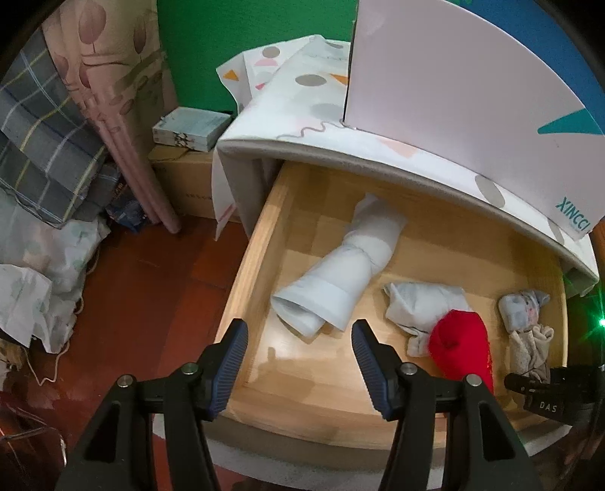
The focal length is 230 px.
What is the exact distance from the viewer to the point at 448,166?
12.7 cm

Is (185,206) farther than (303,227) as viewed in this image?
Yes

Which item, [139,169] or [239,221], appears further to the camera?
[239,221]

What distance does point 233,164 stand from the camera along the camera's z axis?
158 mm

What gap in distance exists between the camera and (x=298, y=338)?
211mm

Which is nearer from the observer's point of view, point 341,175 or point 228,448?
point 228,448

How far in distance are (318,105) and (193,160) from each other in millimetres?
384

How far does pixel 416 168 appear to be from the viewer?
0.124 m

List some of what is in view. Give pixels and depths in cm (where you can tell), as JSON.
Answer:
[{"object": "red roll", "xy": [461, 344], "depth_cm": 12.7}, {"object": "wooden drawer", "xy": [261, 242], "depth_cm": 17.5}, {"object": "white box", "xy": [454, 83]}, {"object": "white rolled garment", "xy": [340, 280], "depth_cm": 17.9}, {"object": "floral pale blue roll", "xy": [522, 306]}, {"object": "small carton", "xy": [189, 128], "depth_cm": 43.8}]

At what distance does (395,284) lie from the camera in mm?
214

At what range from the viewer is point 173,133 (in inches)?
16.83

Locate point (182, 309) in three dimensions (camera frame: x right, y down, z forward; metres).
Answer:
(-0.294, 0.127, 0.525)

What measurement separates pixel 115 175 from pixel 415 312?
67.3 centimetres

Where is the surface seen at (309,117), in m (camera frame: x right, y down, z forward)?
(0.007, -0.102, 0.144)

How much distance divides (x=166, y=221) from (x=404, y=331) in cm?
58.2

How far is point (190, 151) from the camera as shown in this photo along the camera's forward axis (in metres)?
0.461

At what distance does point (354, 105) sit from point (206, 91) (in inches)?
20.59

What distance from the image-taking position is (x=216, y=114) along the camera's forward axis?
0.480 metres
